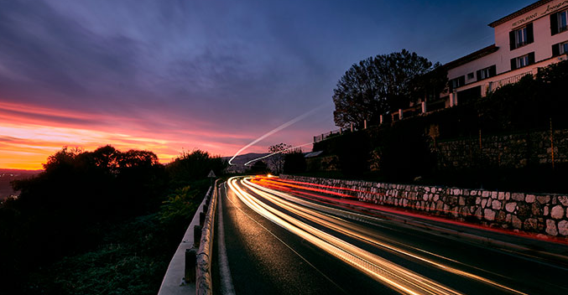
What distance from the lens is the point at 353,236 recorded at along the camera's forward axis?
8743 millimetres

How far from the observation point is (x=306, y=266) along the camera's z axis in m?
5.92

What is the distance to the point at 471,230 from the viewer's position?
9611mm

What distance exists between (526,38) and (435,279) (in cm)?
4297

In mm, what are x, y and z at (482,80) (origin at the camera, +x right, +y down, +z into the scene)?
(26955, -9240, 38106)

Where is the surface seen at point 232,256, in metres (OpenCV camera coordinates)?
(-1.33, 2.80, 6.80)

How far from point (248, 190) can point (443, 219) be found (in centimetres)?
1928

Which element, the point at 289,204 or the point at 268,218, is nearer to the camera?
the point at 268,218

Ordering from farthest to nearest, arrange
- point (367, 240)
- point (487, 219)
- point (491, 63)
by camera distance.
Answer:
point (491, 63) > point (487, 219) > point (367, 240)

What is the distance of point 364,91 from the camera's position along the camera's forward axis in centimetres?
5117

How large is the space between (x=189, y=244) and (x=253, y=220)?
15.6 feet

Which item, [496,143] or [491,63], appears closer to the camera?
[496,143]

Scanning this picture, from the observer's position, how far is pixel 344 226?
1038cm

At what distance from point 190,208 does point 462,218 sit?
1417cm

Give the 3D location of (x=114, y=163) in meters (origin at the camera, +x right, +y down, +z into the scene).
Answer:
(-21.18, 1.93, 32.08)

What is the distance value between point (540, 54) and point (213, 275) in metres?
43.6

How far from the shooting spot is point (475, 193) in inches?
435

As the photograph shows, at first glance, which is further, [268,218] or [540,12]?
[540,12]

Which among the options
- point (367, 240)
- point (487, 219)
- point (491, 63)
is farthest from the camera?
point (491, 63)

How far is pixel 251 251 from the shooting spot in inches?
284

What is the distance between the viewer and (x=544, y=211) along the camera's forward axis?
869 centimetres

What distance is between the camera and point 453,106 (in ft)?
95.3

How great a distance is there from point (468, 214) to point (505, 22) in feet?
127
